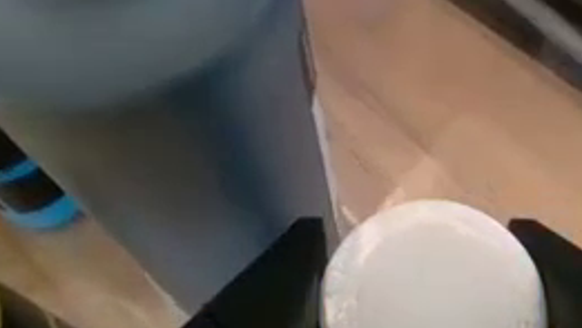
Depth to pixel (567, 257), please. Answer in a sentence.
Pixel (567, 257) sits about 8.8 cm away.
How far away from the viewer does pixel (94, 230) sit? Tell me briefly.
23.1 cm.
Does pixel (119, 304) lie farther from the camera than pixel (496, 326)? True or false?
True.
Let me check the distance from pixel (471, 85) to pixel (94, 230). Answer in a sentence.
I'd say 12.9 cm.
Judging from the image, how far is pixel (119, 304) from pixel (45, 103)? Tell me briefly.
Close to 14.4 cm.
How far is pixel (471, 85) from me, looking through this camera? Tell me briefly.
23.6 cm, roughly.
Along the viewing direction, how far away is pixel (45, 103)? Tell me briefly.
Roughly 8.6 cm.
